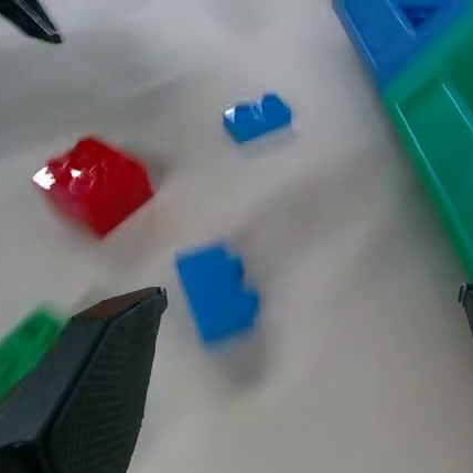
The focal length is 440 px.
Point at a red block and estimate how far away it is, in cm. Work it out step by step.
Pixel: (96, 184)
Edge pixels: (67, 154), (128, 214)
Apparent size = sqrt((128 - 67)**2 + (214 - 154)**2) = 86 px
Real size ~ 3.4 cm
Depth = focal length * real size / apparent size = 440 * 3.4 / 86 = 17.4 cm
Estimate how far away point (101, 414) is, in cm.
6.7
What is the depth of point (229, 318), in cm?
14.7
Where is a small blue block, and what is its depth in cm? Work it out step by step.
Pixel: (250, 120)
Edge pixels: (226, 129), (286, 104)
Apparent size = sqrt((286 - 226)**2 + (129 - 104)**2) = 65 px
Real size ~ 3.2 cm
Depth = focal length * real size / apparent size = 440 * 3.2 / 65 = 21.7 cm
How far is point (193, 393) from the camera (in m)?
0.145
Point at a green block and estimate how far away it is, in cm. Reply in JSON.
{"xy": [18, 353], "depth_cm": 12.9}
